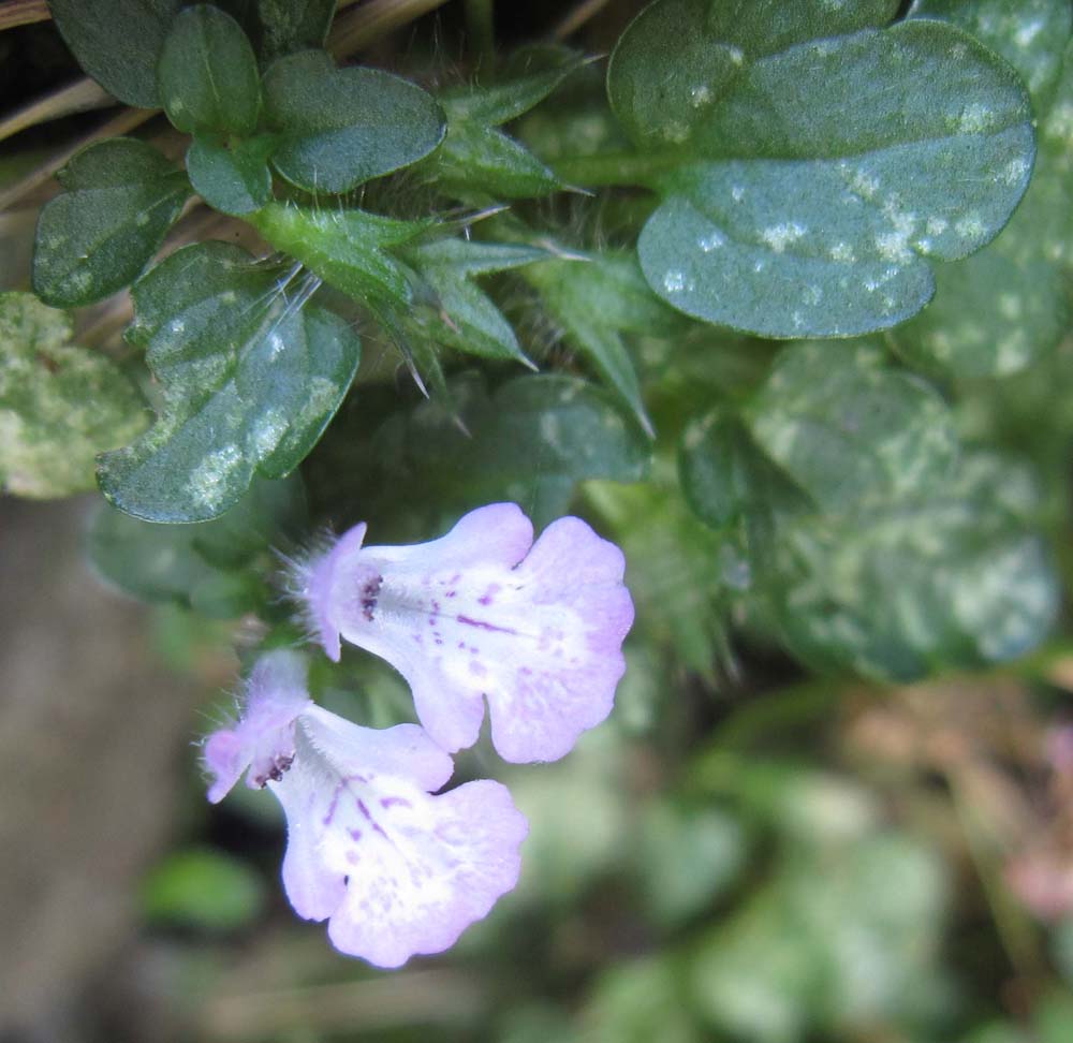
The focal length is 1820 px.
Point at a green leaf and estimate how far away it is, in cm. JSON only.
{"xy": [921, 578], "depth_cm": 8.6}
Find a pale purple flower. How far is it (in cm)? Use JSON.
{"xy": [485, 626], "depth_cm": 6.1}
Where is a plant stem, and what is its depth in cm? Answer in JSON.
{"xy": [614, 169], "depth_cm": 6.9}
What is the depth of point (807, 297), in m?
0.06
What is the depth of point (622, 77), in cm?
6.5
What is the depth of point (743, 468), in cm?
7.6
